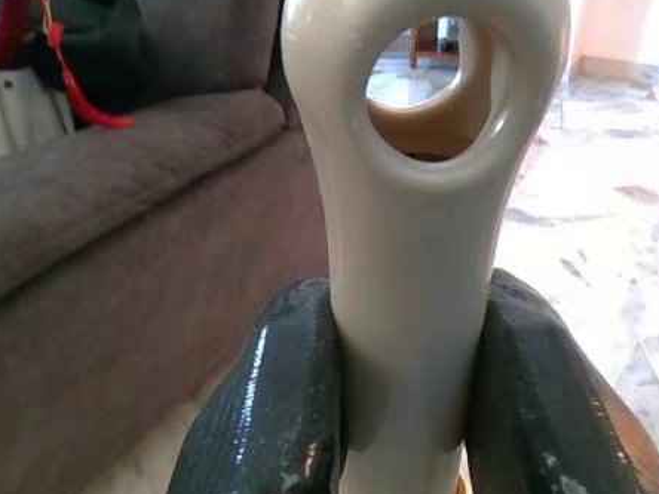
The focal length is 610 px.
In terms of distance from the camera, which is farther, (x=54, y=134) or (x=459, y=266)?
(x=54, y=134)

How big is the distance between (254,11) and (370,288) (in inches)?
35.25

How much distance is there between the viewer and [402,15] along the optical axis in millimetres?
60

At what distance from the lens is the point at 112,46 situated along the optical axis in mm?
817

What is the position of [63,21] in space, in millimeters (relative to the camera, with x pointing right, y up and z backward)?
(-351, 298, -820)

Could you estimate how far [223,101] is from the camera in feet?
2.938

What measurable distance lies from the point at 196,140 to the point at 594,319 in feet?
2.914

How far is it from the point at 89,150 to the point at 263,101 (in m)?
0.275

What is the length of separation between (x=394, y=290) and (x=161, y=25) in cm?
91.2

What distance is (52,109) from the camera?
2.913ft

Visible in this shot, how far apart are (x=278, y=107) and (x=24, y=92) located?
14.06 inches

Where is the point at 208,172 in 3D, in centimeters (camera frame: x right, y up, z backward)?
(-16.7, 10.3, -85.3)

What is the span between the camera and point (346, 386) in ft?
0.267

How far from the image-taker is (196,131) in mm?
842

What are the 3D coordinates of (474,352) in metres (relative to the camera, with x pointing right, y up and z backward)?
(0.019, -0.014, -0.079)

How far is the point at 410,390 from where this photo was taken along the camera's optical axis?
7.8 centimetres

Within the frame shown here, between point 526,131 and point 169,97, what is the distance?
909 mm

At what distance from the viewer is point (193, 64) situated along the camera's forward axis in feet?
2.933

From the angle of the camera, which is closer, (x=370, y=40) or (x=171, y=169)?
(x=370, y=40)

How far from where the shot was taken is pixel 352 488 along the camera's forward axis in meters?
0.093
